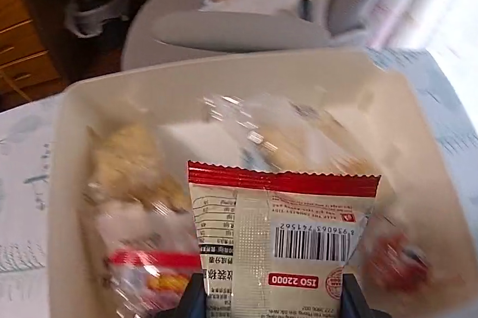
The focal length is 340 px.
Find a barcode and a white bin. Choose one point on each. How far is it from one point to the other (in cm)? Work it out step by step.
Barcode: pixel (312, 245), depth: about 10.9 cm
White bin: pixel (67, 211), depth: about 24.2 cm
Offset in the image plane: about 18.2 cm
Depth offset = 24.2 - 10.9 = 13.3 cm
Straight-line distance = sqrt(offset in the image plane^2 + depth offset^2) = sqrt(18.2^2 + 13.3^2) = 22.5 cm
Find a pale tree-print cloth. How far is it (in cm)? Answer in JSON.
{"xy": [4, 222], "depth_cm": 27.6}
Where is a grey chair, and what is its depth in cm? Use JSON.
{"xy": [227, 21], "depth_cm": 36.8}
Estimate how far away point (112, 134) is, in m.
0.28
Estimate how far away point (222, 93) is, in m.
0.30
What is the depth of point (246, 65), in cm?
26.9
